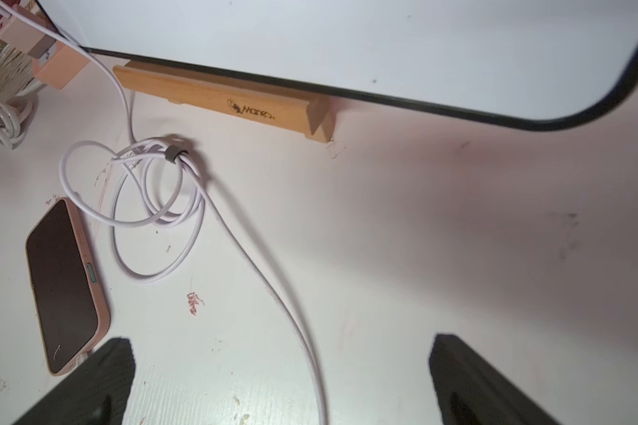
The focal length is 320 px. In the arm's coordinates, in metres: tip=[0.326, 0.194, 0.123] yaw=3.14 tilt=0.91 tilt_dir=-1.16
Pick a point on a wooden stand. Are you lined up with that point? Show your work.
Wooden stand: pixel (297, 111)
Spot straight below the gripper: (366, 329)
Error right in the image: about -0.014 m
Error up in the image: about 0.108 m
Image right, in the arm's axes = (cos(yaw), sin(yaw)) = (cos(3.14), sin(3.14)) = (-1.000, 0.002)
Image up, in the arm's axes = (-sin(yaw), cos(yaw)) = (-0.002, -1.000)
Move = error right * image right + error up * image up = -0.014 * (-1.000, 0.002) + 0.108 * (-0.002, -1.000) = (0.014, -0.108) m
Target = tip + move = (0.326, 0.194) + (0.014, -0.108) = (0.340, 0.086) m
Distance to move = sqrt(0.014^2 + (-0.108)^2) = 0.109 m
Lined up (within 0.02 m)? 0.109 >= 0.02, so no
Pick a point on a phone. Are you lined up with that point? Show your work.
Phone: pixel (72, 306)
Spot straight below the gripper: (366, 329)
Error right in the image: about -0.266 m
Error up in the image: about 0.009 m
Image right, in the arm's axes = (cos(yaw), sin(yaw)) = (cos(3.14), sin(3.14)) = (-1.000, 0.002)
Image up, in the arm's axes = (-sin(yaw), cos(yaw)) = (-0.002, -1.000)
Move = error right * image right + error up * image up = -0.266 * (-1.000, 0.002) + 0.009 * (-0.002, -1.000) = (0.266, -0.010) m
Target = tip + move = (0.326, 0.194) + (0.266, -0.010) = (0.592, 0.184) m
Distance to move = sqrt(0.266^2 + (-0.010)^2) = 0.266 m
Lined up (within 0.02 m)? 0.266 >= 0.02, so no
